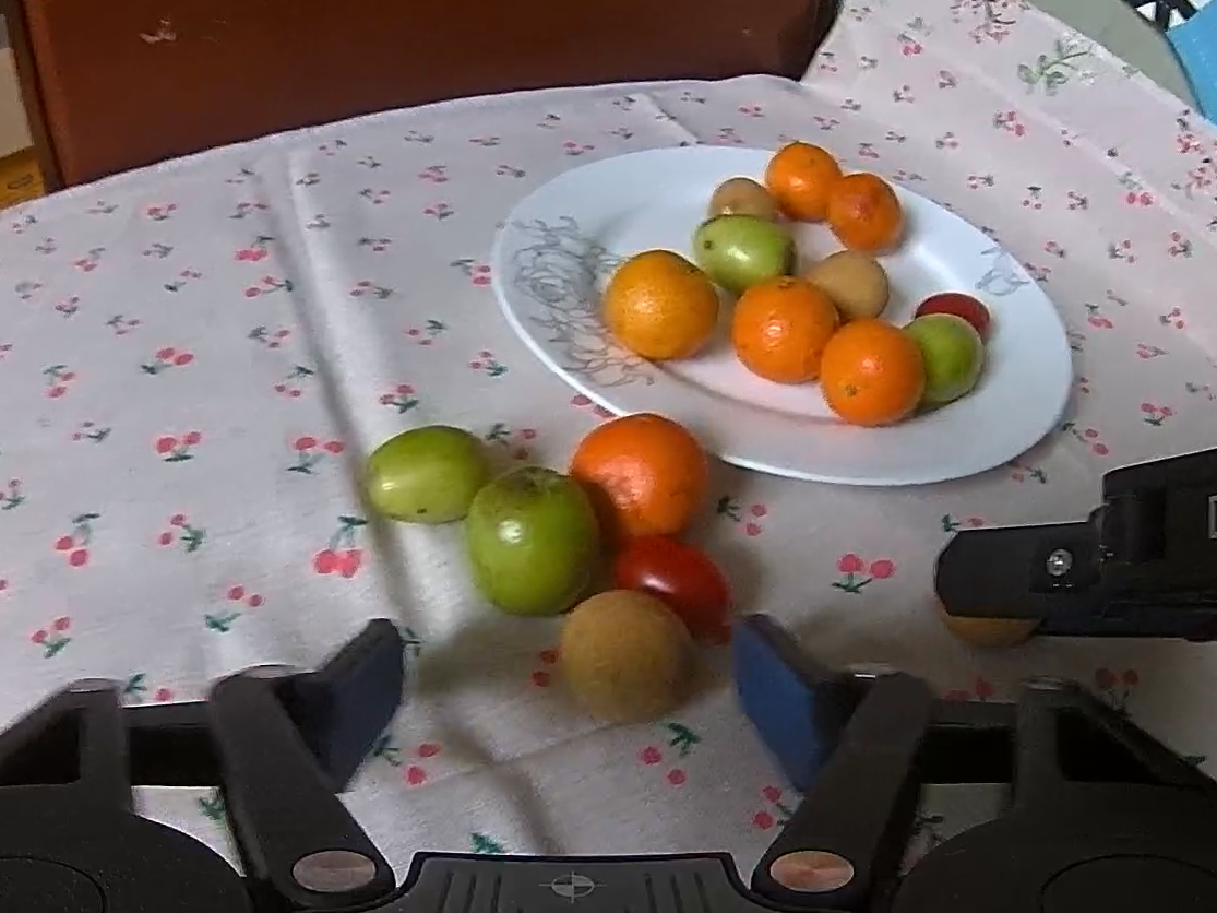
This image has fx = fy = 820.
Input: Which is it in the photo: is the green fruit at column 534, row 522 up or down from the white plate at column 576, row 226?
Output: Down
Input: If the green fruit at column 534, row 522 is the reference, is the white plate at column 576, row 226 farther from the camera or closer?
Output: Farther
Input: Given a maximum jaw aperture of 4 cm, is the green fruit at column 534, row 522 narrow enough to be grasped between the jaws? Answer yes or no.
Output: Yes
